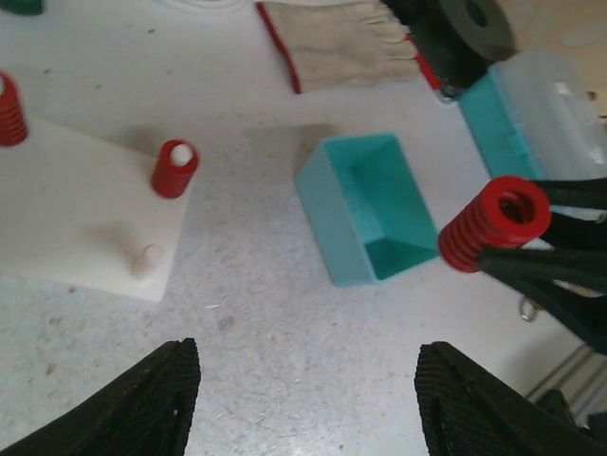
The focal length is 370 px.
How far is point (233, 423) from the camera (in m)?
0.299
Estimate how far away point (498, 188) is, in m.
0.154
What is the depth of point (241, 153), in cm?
38.3
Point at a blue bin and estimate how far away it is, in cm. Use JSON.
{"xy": [370, 218], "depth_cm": 44.1}
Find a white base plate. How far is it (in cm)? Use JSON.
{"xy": [81, 208], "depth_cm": 28.2}
